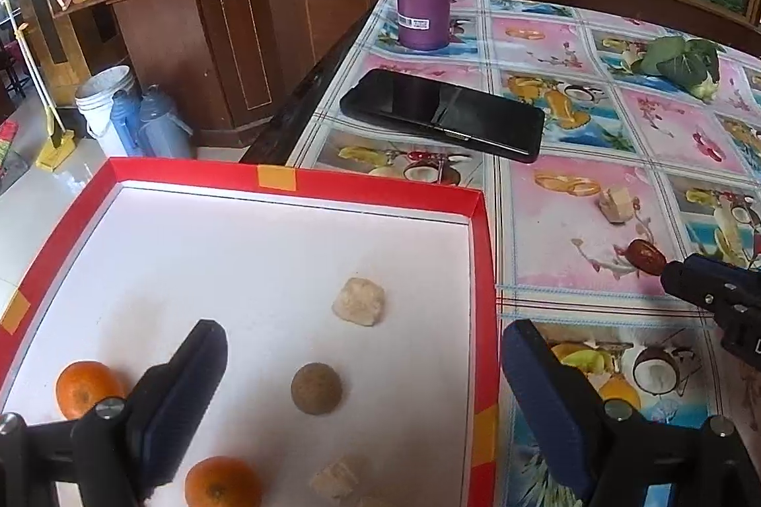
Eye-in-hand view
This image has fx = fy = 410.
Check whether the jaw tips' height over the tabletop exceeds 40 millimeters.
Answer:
Yes
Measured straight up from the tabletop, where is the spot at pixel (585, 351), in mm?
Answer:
The spot at pixel (585, 351) is 0 millimeters above the tabletop.
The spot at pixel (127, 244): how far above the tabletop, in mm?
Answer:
Relative to the tabletop, the height of the spot at pixel (127, 244) is 19 millimeters.
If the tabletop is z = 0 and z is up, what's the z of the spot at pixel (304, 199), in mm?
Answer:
Relative to the tabletop, the height of the spot at pixel (304, 199) is 18 millimeters.
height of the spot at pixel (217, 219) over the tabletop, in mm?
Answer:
Measured up from the tabletop, the spot at pixel (217, 219) is at 15 millimeters.
